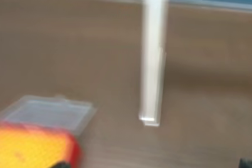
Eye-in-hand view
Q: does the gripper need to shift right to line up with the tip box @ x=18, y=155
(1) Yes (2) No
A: 2
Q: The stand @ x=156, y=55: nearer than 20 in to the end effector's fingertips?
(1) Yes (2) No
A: 1
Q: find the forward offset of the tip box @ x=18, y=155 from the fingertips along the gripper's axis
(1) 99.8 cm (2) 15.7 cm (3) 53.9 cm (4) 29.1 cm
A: 2
